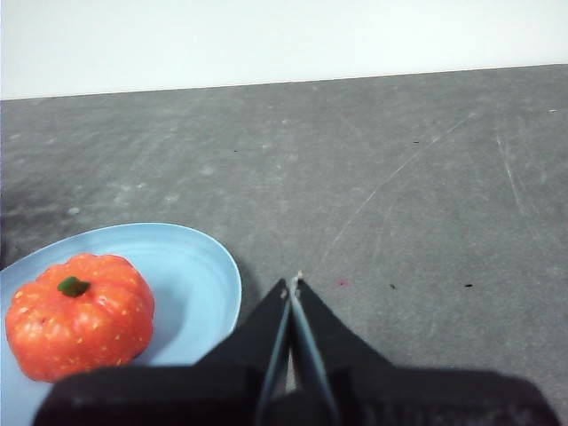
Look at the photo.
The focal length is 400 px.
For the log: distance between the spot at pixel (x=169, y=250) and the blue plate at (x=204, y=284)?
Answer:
5.1 centimetres.
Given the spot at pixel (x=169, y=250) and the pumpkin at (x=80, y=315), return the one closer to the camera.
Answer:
The pumpkin at (x=80, y=315).
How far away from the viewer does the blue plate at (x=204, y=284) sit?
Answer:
30.2 centimetres.
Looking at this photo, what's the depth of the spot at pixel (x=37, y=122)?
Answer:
65.2 centimetres.
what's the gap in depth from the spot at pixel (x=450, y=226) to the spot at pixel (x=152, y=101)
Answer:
36.0 centimetres.
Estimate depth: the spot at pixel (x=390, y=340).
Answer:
25.3 centimetres.
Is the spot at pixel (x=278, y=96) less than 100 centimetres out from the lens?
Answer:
Yep.
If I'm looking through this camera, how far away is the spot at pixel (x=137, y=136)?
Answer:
57.0 centimetres.
